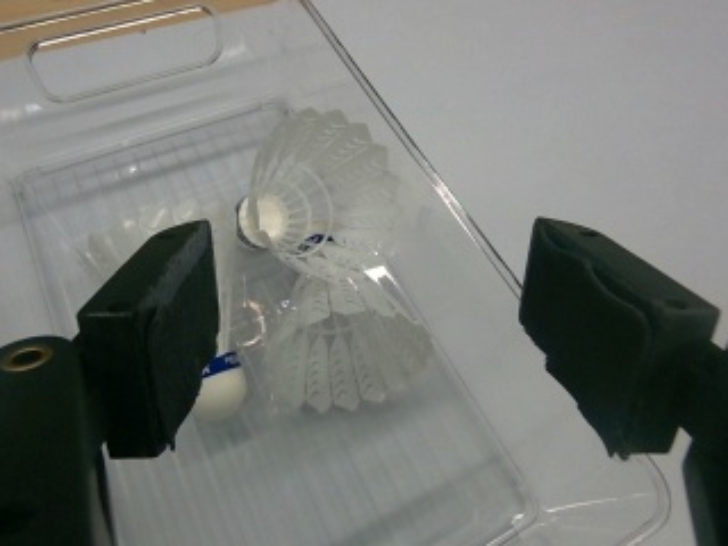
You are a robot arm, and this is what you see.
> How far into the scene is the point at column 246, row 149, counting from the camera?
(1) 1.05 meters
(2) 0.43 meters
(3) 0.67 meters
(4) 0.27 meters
4
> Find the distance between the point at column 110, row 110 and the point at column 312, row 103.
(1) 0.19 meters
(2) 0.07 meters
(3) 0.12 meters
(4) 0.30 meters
3
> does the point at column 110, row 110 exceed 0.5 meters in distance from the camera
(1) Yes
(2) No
2
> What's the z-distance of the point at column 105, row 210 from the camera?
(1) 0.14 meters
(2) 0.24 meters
2
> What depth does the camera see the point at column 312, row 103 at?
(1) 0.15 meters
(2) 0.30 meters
2
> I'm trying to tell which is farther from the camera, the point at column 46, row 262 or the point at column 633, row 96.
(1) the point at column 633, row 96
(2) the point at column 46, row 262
1
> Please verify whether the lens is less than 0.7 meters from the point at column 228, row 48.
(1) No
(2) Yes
2
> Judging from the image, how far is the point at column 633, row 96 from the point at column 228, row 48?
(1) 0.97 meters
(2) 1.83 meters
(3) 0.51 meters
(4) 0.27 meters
4
